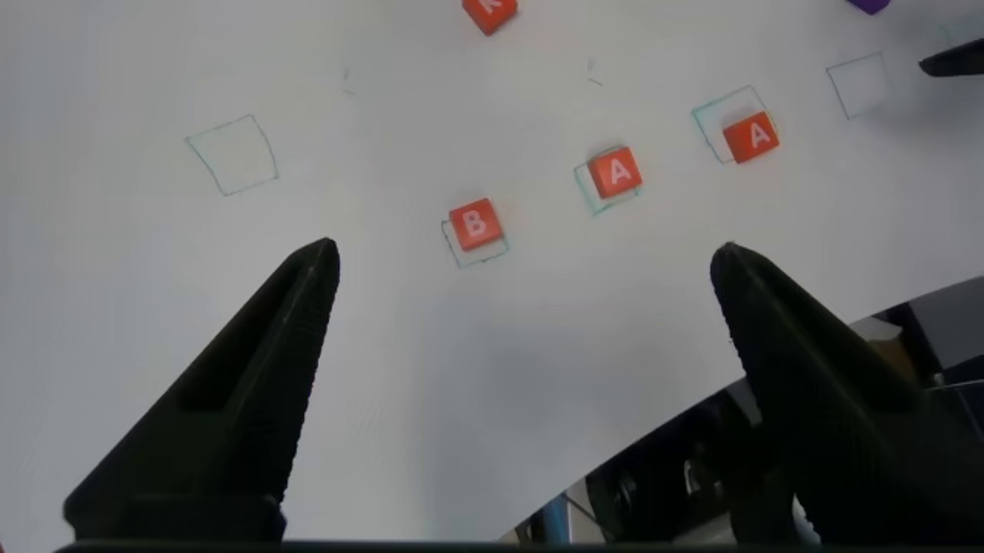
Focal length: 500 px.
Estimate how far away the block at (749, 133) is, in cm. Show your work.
Physical span ≈ 2.8 cm
Edges: (744, 121), (759, 154)
Span in the image = √((759 − 744)² + (154 − 121)²) = 36 px
Distance = focal length × physical span / span in the image = 500 × 2.8 / 36 = 38.9 cm
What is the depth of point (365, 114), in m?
0.365
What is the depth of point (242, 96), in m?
0.356
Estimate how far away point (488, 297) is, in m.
0.370
